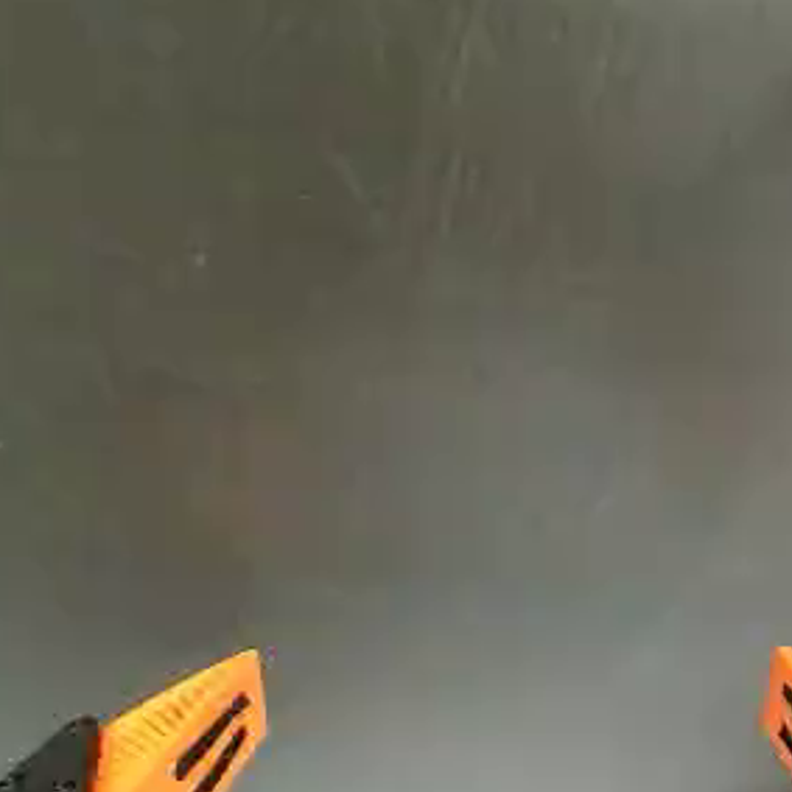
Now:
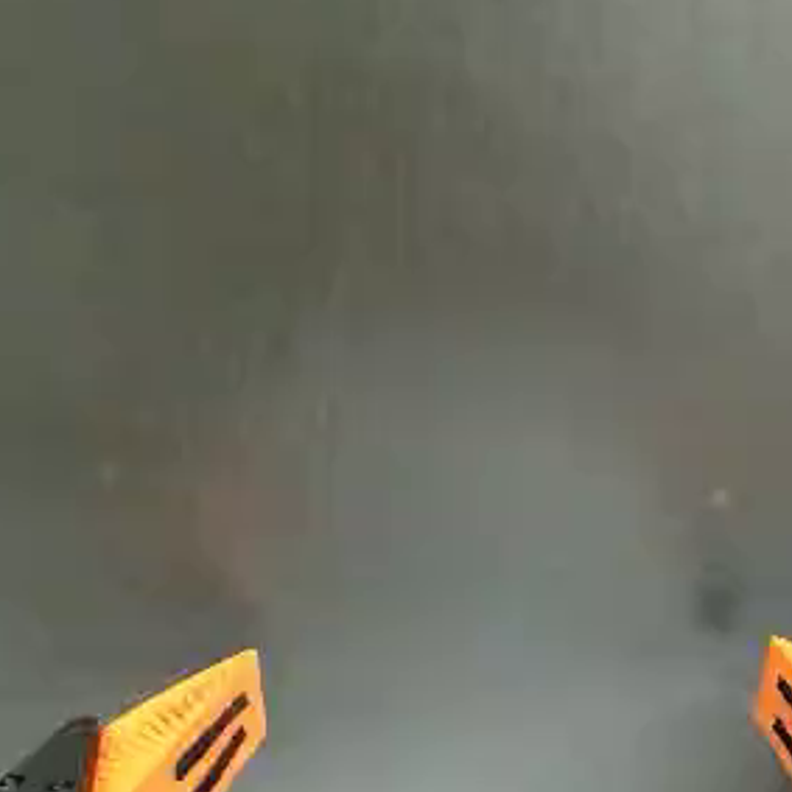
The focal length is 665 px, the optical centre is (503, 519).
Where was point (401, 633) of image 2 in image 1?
[541, 446]
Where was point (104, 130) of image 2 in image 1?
out of view
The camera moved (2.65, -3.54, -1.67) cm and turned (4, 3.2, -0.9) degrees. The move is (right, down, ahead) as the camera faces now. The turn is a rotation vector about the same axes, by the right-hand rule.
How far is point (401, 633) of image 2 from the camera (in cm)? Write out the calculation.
Same point in image 1: (541, 446)
Lens distortion: small
With the camera's turn undone = (541, 446) rotated by (-4, -3.2, 0.9) degrees = (504, 493)
Parallax in y = 493 - 633 = -140 px
Pixels from centre = 493 - 519 = -26 px
Depth = (focal length * move down - pixels from centre * move ahead) / parallax = (665 * (-3.54) - (-26) * (-1.67)) / (-140) = (-2354.1 - 43.42) / (-140) = -2397.52 / (-140) = 17.1 cm
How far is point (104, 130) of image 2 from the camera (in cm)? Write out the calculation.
Same point in image 1: out of view, so can't triangulate
Estimated depth: about 9.5 cm
